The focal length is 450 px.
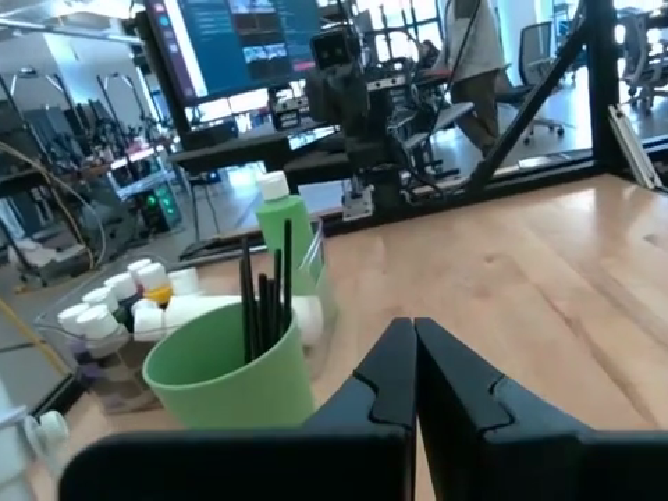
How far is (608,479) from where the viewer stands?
3.4 centimetres

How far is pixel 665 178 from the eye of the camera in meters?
0.699

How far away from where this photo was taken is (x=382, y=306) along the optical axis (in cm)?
50.2

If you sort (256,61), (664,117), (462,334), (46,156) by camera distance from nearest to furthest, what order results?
(462,334) < (256,61) < (664,117) < (46,156)

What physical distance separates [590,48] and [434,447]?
2.459ft

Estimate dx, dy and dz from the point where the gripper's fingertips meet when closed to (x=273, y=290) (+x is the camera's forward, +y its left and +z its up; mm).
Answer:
(172, 55, -4)

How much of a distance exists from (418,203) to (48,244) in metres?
5.167

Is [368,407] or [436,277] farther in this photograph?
[436,277]

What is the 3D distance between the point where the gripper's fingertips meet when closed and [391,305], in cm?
39.6

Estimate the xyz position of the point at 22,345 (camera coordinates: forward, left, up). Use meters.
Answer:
(3.360, 2.215, -0.683)

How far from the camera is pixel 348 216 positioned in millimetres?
794

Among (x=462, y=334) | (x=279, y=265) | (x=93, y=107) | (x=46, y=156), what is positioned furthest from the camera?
(x=93, y=107)

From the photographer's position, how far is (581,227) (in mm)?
547

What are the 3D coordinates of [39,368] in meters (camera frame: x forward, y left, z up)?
(2.891, 1.809, -0.727)

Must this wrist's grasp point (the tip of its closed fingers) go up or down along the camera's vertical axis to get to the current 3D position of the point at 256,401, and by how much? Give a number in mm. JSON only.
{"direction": "down", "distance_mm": 58}

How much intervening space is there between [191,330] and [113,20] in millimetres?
6238

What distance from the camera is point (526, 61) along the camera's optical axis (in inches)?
193.39

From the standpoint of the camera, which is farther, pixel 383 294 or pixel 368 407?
pixel 383 294

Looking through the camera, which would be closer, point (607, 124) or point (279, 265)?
point (279, 265)

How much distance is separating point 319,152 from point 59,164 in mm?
4435

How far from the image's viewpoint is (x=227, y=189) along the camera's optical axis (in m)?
4.858

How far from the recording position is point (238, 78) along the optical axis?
135.8 centimetres

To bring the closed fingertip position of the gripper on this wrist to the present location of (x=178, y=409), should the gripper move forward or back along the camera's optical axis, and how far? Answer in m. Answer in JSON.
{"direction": "forward", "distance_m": 0.128}

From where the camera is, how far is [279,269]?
0.918ft

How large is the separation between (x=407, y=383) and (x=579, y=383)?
304mm

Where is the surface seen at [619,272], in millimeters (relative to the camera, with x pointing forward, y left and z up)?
(433, -290, -22)

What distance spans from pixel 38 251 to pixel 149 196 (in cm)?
119.3
